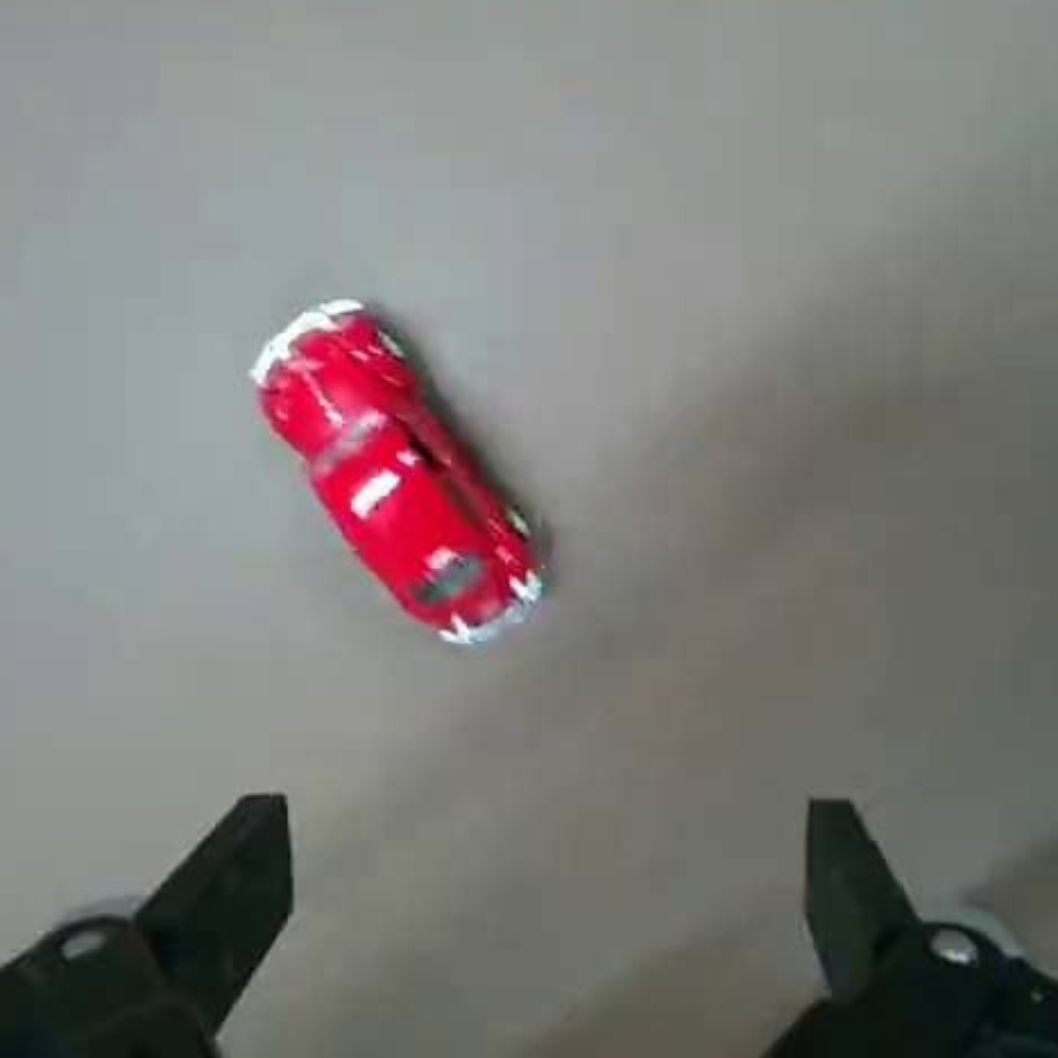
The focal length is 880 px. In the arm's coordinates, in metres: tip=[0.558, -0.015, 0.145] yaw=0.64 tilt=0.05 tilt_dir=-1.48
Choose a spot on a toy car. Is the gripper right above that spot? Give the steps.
Toy car: at (399, 481)
Where the gripper would land: (593, 607)
Gap right in the image ≈ -0.056 m
Gap up in the image ≈ 0.045 m
Image right, in the arm's axes = (cos(yaw), sin(yaw)) = (cos(0.64), sin(0.64)) = (0.802, 0.597)
Image up, in the arm's axes = (-sin(yaw), cos(yaw)) = (-0.597, 0.802)
Move = gap right * image right + gap up * image up = -0.056 * (0.802, 0.597) + 0.045 * (-0.597, 0.802) = (-0.072, 0.003) m
Target = tip + move = (0.558, -0.015) + (-0.072, 0.003) = (0.486, -0.012) m
Distance to move = sqrt((-0.072)^2 + 0.003^2) = 0.072 m
Lined up (within 0.02 m)? 0.072 >= 0.02, so no
